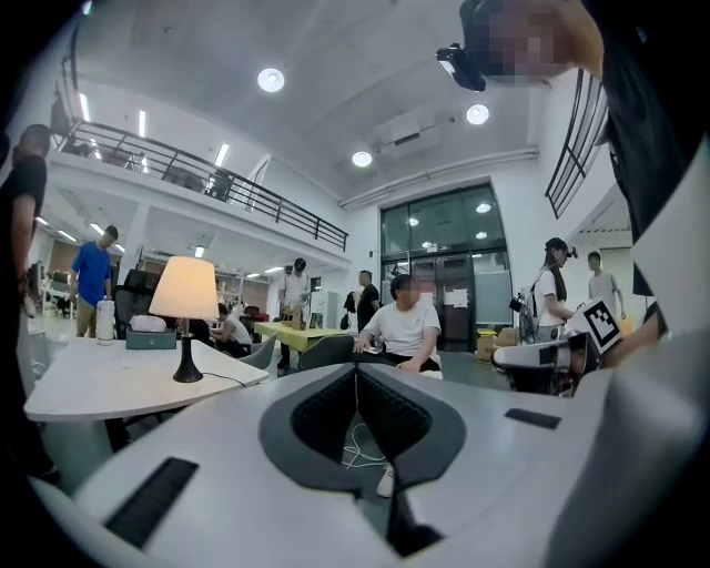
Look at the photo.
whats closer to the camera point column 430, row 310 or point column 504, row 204 Point column 430, row 310
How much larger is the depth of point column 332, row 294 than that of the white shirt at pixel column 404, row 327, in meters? ~4.30 meters
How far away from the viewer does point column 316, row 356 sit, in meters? ~1.06 meters
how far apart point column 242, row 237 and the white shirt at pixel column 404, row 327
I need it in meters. ~3.69 meters
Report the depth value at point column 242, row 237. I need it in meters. ~3.20 meters
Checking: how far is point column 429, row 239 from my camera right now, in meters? ~4.57 meters
